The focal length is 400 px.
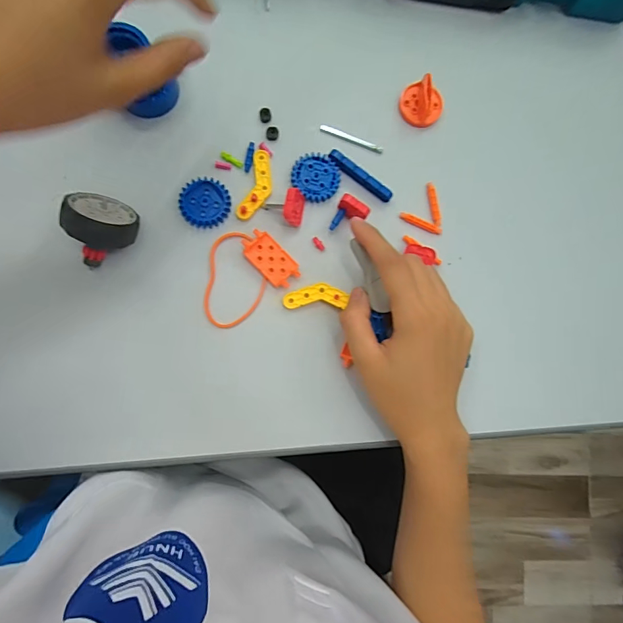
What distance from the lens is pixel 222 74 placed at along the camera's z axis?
0.330 meters

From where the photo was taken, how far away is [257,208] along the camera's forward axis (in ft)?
1.056

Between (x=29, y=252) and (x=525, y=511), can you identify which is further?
(x=525, y=511)

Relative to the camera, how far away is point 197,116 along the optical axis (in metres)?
0.327

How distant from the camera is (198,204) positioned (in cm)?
31.6

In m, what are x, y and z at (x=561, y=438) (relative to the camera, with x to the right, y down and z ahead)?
(0.614, 0.311, 0.992)

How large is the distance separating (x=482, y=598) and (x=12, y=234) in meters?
1.148

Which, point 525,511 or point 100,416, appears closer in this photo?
point 100,416

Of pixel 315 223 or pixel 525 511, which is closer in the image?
pixel 315 223

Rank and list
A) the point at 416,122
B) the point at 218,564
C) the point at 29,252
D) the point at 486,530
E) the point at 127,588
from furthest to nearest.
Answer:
the point at 486,530 > the point at 416,122 > the point at 29,252 > the point at 218,564 > the point at 127,588

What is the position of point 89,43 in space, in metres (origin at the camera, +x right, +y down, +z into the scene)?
(-0.099, -0.119, 0.180)

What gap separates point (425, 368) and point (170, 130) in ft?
0.882

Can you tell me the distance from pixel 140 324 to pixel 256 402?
0.109m

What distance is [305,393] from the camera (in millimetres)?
321

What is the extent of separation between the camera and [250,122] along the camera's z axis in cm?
33.0

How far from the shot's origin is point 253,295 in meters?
0.318

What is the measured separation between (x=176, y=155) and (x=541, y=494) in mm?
1129

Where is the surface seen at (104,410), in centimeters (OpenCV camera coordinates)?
(-16.3, 7.8, 31.8)

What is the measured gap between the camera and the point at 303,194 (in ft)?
1.067

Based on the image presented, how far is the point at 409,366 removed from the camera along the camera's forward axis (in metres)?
0.269

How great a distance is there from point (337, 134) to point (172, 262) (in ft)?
0.569

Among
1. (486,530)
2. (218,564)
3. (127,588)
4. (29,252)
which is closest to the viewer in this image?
(127,588)

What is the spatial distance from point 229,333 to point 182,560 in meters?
0.155
